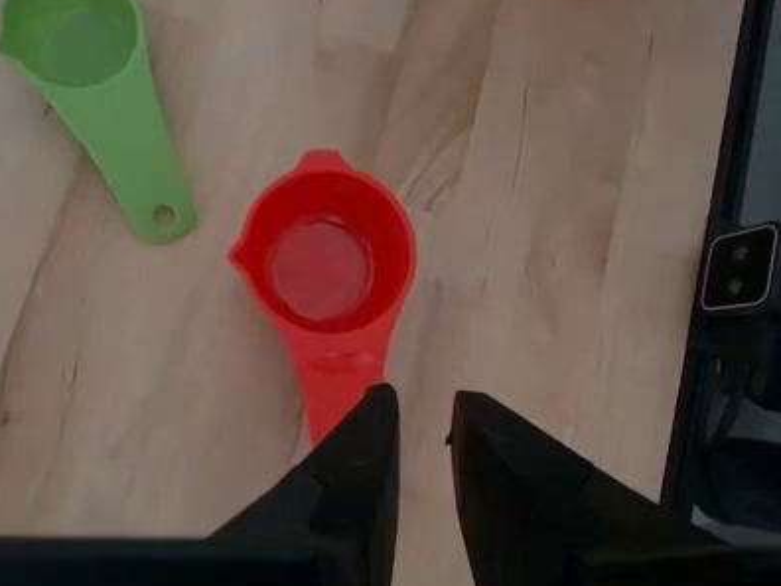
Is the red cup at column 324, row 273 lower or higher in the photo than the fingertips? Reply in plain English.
The red cup at column 324, row 273 is higher in the photo.
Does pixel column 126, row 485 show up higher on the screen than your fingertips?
No.
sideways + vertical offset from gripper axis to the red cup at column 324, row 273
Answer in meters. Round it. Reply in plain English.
Aligning the claw with the red cup at column 324, row 273 in the tool frame takes 0.04 m left and 0.03 m down.
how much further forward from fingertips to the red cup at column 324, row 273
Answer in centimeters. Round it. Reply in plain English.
Projected onto the approach axis, the distance from the fingertips to the red cup at column 324, row 273 comes to 21 cm.
